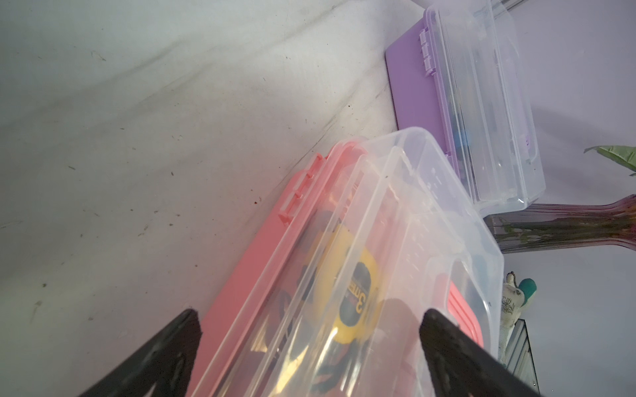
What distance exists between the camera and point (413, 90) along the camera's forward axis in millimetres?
317

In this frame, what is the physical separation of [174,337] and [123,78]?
0.159 metres

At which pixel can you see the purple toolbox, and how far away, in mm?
(481, 103), 282 mm

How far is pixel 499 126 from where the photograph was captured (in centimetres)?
28.2

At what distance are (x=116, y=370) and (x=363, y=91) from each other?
12.80 inches

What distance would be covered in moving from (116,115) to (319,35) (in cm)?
22.4

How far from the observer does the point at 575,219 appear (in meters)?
0.395

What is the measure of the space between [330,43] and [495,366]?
0.309 metres

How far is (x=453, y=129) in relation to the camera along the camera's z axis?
290 millimetres

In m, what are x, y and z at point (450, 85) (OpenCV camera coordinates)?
(0.178, -0.134, 0.288)

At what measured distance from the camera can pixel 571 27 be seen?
0.454 meters

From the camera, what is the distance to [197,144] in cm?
17.0

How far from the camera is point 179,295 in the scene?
0.152 metres

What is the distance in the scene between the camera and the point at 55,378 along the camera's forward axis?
116mm

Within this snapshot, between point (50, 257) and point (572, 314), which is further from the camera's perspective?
point (572, 314)

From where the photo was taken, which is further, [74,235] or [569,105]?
[569,105]

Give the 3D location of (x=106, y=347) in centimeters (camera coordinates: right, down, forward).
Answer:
(-12.0, 8.3, 12.9)

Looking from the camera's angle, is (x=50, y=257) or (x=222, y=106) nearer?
(x=50, y=257)
